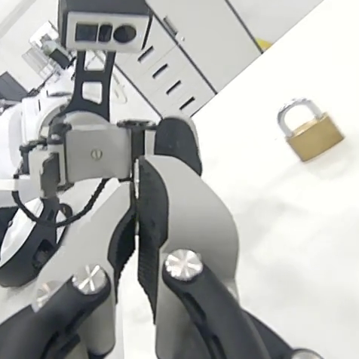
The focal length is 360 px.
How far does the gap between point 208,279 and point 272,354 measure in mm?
20

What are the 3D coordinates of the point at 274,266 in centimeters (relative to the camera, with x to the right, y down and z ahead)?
(7.9, 7.1, 31.3)

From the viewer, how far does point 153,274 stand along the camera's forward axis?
0.362 ft

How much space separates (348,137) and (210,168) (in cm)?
17.3

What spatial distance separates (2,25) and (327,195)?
6.443m

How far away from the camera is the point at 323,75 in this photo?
45.7 cm

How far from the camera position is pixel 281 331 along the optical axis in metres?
0.269

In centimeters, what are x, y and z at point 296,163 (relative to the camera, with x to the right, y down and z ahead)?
(11.7, -1.6, 38.3)

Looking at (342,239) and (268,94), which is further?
(268,94)

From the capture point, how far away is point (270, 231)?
1.121 feet

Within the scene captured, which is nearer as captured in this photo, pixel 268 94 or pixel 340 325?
pixel 340 325

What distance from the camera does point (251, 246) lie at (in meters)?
0.345

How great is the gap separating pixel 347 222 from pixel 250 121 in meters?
0.231

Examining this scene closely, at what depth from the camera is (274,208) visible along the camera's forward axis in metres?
0.359

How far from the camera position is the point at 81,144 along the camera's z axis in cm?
25.0

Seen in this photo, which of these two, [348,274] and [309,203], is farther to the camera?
[309,203]

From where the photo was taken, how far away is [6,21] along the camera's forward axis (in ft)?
17.945
